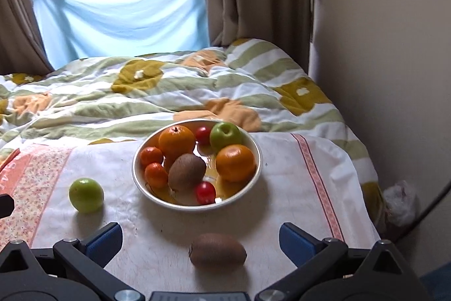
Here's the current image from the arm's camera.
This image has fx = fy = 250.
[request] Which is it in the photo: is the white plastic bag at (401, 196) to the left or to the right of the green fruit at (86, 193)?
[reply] right
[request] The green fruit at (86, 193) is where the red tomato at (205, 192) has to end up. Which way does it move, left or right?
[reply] left
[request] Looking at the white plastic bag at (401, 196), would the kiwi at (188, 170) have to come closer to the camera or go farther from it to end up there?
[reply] farther
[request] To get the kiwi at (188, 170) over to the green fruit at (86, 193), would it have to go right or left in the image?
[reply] left
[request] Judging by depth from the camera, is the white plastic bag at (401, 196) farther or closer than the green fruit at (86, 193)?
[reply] farther
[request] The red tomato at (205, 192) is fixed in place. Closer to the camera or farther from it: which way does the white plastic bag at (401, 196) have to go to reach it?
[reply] closer
